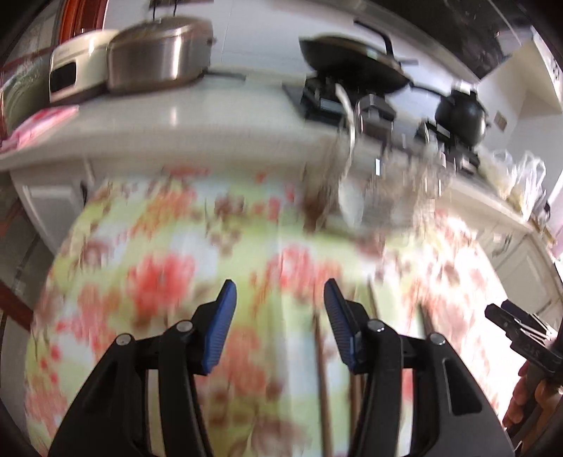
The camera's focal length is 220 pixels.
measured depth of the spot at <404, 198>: 24.9 centimeters
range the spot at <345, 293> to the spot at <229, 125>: 24.8 centimeters
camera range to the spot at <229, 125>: 24.9 centimeters
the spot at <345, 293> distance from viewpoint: 22.9 centimeters
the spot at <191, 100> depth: 32.6 centimeters
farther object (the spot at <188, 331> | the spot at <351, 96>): The spot at <351, 96>
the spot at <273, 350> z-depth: 17.2 centimeters
